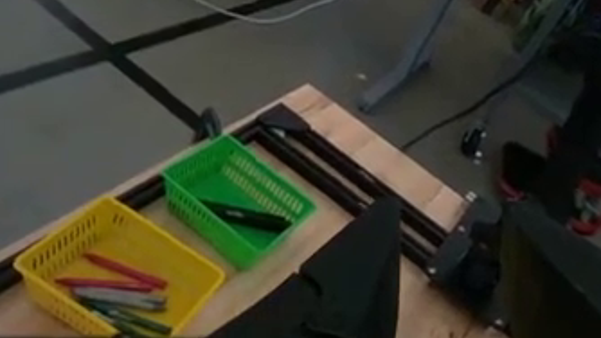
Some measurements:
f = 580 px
Determine whether point <398, 20> or point <159, 78> is closer to the camera.

point <159, 78>

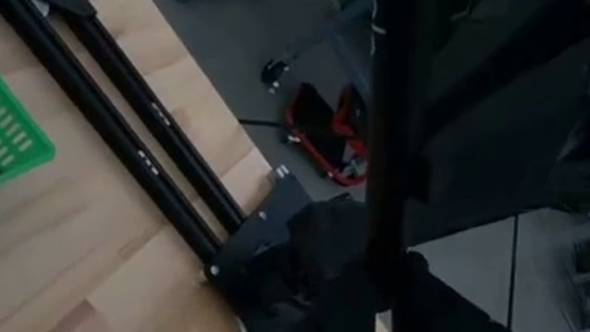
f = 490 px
Determine whether point <254, 201> or point <226, 38> is closer to the camera.

point <254, 201>

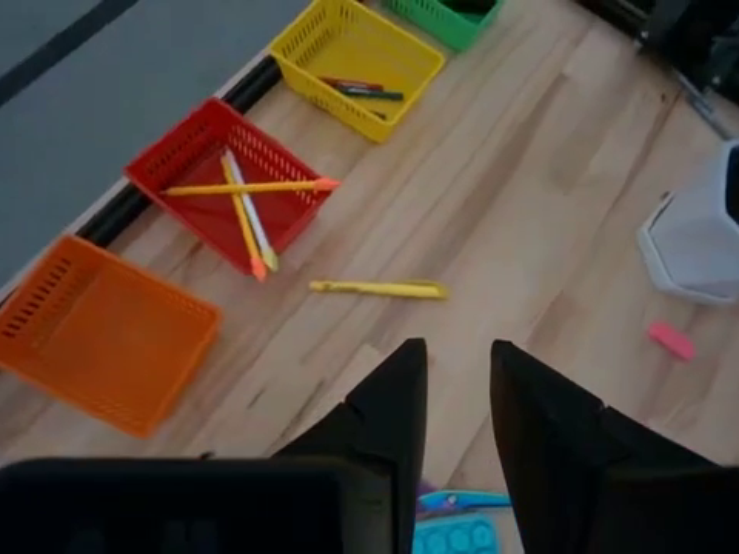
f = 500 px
Determine whether point <245, 371> or point <60, 228> is closer to the camera.

point <245, 371>

